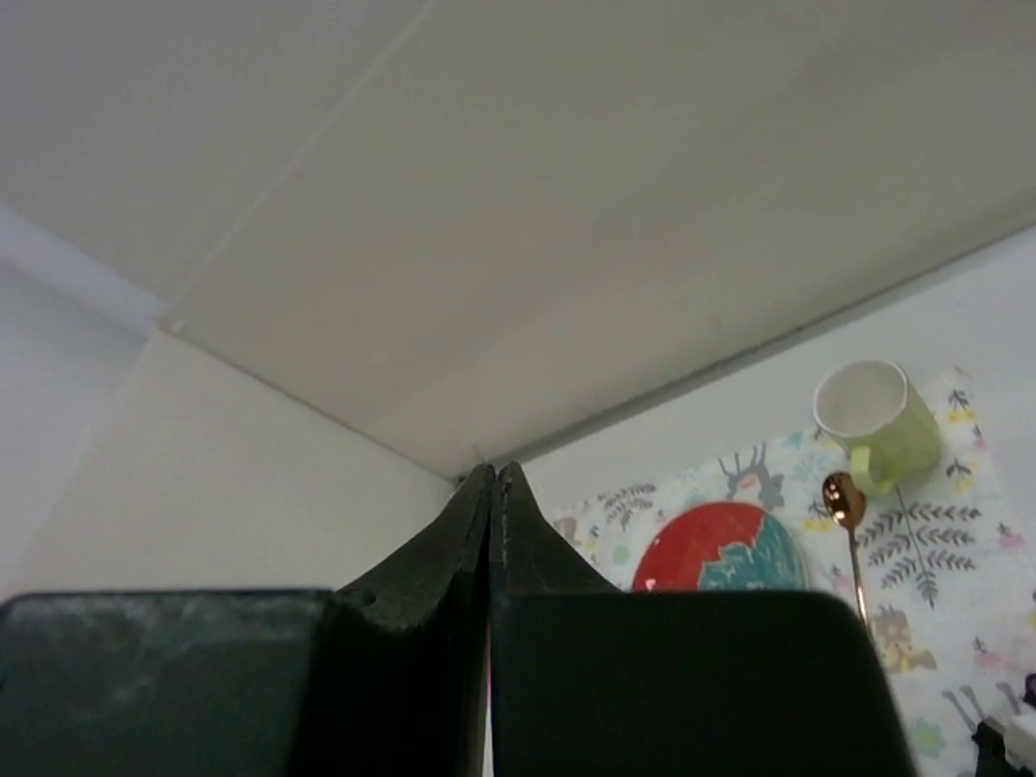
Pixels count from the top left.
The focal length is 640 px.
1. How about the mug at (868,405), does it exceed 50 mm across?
yes
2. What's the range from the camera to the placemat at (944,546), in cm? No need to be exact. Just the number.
55
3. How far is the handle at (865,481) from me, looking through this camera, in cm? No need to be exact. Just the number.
54
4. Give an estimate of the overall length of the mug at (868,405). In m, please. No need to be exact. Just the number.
0.11
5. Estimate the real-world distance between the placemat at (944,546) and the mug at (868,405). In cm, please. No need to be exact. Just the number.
14
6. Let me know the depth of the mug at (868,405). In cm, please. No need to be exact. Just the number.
58
